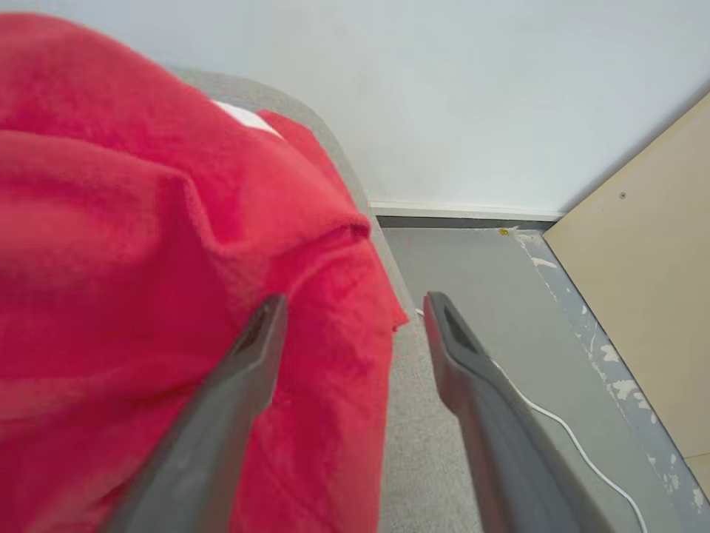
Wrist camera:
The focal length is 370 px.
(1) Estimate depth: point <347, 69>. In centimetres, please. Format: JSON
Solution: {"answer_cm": 46.2}
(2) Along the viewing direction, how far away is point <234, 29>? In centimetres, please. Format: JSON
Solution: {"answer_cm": 39.7}
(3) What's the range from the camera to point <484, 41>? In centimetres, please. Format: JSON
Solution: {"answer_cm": 47.5}
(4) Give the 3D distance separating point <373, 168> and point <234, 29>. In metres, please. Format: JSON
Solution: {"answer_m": 0.265}
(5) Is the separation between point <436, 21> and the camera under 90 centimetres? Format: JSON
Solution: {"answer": true}
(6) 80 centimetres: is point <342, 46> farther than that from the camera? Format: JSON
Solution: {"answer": false}
